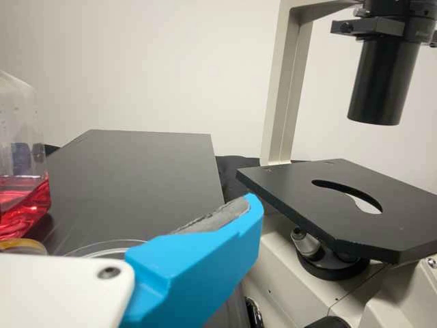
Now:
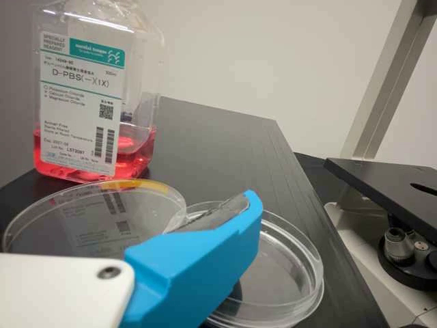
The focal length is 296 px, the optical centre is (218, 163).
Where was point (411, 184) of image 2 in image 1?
[312, 182]
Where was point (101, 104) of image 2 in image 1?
out of view
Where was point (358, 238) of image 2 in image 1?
[281, 239]
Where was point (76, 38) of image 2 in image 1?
out of view
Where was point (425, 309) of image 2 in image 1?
[336, 299]
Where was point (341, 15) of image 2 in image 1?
[264, 24]
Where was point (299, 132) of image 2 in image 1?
[248, 138]
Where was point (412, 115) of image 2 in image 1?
[346, 105]
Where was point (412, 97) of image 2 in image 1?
[343, 89]
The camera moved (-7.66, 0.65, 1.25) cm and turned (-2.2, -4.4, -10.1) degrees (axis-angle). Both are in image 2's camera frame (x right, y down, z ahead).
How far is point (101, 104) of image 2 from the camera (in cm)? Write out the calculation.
Match in image 1: out of view, so can't triangulate
Depth ≈ 20.4 cm
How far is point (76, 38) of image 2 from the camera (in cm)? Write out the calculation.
Match in image 1: out of view, so can't triangulate
Depth ≈ 18.9 cm
